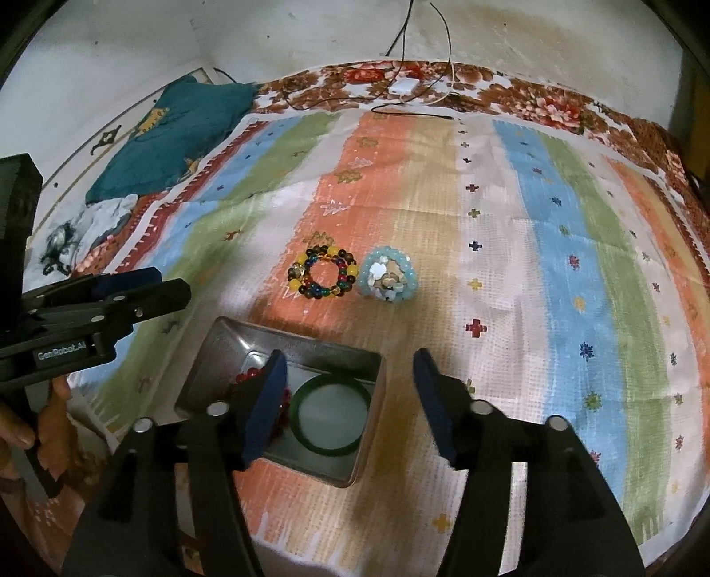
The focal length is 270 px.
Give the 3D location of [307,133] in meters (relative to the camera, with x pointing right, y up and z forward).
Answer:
(-0.107, 0.364, 0.551)

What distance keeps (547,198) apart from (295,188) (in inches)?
15.50

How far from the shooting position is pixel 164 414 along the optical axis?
212 mm

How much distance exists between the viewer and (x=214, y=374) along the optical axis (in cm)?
20.4

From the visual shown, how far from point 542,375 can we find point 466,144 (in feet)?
1.45

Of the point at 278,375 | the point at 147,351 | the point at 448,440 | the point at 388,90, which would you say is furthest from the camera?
the point at 388,90

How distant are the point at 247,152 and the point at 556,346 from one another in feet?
2.23

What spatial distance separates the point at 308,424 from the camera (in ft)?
0.69

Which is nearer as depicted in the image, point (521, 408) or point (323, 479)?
point (323, 479)

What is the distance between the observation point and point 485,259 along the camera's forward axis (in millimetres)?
286

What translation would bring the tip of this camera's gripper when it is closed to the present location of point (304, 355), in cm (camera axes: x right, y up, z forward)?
(-4.2, -1.7, 8.9)

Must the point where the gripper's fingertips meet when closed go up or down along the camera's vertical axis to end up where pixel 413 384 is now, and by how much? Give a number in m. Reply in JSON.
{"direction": "down", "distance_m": 0.043}

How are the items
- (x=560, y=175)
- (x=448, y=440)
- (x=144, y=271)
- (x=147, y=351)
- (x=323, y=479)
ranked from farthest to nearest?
1. (x=560, y=175)
2. (x=147, y=351)
3. (x=144, y=271)
4. (x=323, y=479)
5. (x=448, y=440)

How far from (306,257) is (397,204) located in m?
0.14

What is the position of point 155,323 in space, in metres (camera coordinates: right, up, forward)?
(-0.257, -0.043, 0.285)

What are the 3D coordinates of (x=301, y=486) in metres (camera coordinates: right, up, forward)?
(-0.042, -0.157, 0.176)

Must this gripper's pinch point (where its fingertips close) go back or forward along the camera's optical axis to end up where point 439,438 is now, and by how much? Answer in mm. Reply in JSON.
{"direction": "back", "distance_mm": 53}

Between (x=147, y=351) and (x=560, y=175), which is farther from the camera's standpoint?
(x=560, y=175)

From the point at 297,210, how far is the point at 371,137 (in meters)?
0.24

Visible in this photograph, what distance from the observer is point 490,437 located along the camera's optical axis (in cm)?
6.0

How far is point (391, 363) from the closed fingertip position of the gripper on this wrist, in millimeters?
116

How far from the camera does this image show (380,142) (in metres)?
0.47

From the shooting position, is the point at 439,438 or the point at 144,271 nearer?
the point at 439,438

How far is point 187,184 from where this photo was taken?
52.1 centimetres

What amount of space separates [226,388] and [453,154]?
0.50 m

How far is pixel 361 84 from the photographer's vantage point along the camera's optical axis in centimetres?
69.9

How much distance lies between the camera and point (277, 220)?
14.79 inches
